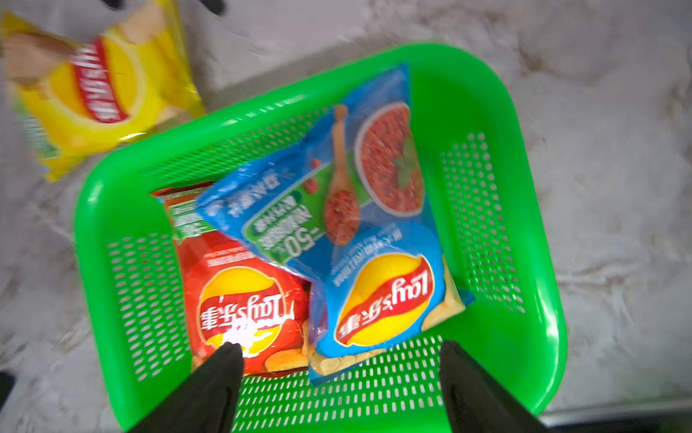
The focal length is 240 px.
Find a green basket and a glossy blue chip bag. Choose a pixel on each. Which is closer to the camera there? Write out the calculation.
Green basket: pixel (465, 123), depth ~ 19.3 cm
Glossy blue chip bag: pixel (325, 206), depth ~ 14.8 cm
Comparison: 14.8 < 19.3
Answer: glossy blue chip bag
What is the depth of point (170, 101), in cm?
25.4
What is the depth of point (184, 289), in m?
0.225
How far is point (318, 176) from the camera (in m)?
0.148
